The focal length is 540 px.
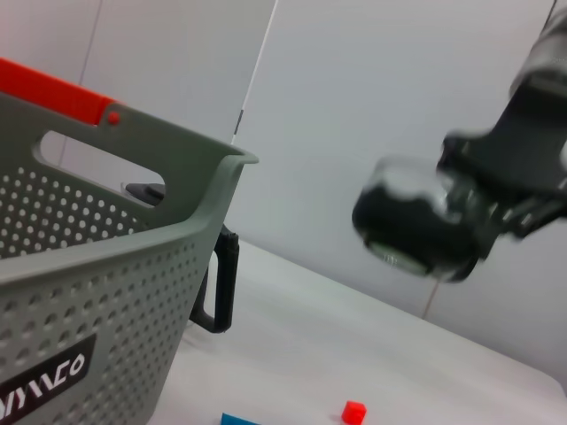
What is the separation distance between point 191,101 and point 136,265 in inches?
21.79

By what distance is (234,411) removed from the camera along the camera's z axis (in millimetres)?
414

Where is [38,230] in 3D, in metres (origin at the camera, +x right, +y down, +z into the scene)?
(-0.183, 0.011, 0.416)

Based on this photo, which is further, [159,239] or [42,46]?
[42,46]

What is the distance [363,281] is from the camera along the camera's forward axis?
89.7 centimetres

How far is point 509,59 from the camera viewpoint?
790mm

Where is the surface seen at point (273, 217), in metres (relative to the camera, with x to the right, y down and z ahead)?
(-0.008, 0.002, 0.931)

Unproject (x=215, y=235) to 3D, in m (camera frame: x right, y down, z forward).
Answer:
(-0.039, 0.012, 0.333)

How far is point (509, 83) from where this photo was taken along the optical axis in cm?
79.3

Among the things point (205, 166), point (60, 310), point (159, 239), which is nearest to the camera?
point (60, 310)

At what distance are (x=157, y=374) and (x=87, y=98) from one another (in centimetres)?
20.6

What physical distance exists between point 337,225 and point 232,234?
0.430m

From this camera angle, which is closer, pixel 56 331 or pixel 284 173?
pixel 56 331

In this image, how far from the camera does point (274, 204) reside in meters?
0.927

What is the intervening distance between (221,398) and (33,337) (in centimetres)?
26.5

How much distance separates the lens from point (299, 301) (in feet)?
2.406

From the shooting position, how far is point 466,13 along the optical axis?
0.799 metres

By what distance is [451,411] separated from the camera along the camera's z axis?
558 mm

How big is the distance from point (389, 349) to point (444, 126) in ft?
1.184

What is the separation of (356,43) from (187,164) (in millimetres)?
561

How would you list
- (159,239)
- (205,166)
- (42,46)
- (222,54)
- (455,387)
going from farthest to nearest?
(222,54) > (455,387) > (42,46) > (205,166) > (159,239)

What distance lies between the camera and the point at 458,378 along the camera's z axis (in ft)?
2.145

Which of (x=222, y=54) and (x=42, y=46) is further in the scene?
(x=222, y=54)
